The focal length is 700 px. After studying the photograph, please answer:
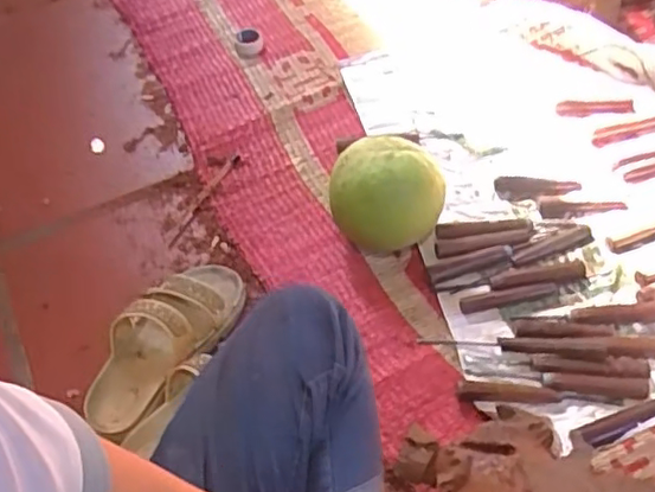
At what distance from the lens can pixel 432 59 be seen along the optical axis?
107.5cm

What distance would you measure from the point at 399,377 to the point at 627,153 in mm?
438

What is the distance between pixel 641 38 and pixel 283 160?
1.844 feet

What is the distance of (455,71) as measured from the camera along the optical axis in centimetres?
104.2

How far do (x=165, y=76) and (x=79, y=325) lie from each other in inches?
17.16

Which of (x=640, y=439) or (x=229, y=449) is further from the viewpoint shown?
(x=640, y=439)

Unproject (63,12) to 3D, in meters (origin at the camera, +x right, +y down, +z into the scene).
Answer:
(-0.455, -0.401, 1.191)

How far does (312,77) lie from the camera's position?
1083mm

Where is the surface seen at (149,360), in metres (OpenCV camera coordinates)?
(-0.195, 0.126, 0.759)

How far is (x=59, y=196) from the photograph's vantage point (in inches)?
38.51

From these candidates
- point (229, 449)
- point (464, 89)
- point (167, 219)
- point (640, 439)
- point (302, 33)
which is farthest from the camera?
point (302, 33)

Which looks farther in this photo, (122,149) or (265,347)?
(122,149)

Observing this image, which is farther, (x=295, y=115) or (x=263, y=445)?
(x=295, y=115)

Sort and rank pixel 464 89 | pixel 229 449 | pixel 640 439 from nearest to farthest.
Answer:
pixel 229 449, pixel 640 439, pixel 464 89

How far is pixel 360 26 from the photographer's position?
3.785ft

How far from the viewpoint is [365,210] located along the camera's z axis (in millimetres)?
819

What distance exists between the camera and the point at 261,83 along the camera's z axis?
107.6 cm

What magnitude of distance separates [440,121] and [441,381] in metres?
0.398

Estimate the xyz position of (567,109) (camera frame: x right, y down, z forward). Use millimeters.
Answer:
(329, -186, 972)

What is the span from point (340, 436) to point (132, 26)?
2.892 feet

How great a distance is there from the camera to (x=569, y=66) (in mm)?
1022

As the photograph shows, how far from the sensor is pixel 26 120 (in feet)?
3.454

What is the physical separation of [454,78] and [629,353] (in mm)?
472
